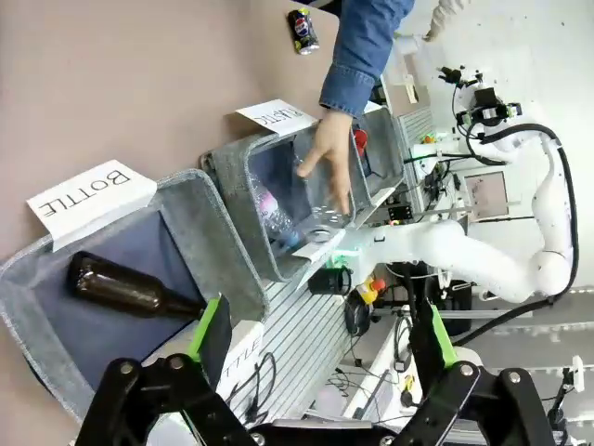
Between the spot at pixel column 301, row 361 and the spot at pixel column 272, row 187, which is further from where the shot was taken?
the spot at pixel column 301, row 361
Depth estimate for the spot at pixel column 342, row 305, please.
approximately 1.173 m
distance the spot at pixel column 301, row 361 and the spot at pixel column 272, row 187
approximately 0.555 m
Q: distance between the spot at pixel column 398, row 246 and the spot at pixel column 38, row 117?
approximately 0.907 m
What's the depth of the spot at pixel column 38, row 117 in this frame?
approximately 0.298 m
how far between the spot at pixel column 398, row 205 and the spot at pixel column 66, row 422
approximately 2.292 m
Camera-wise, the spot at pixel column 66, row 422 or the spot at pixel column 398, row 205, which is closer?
the spot at pixel column 66, row 422
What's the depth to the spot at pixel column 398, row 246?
approximately 0.954 m
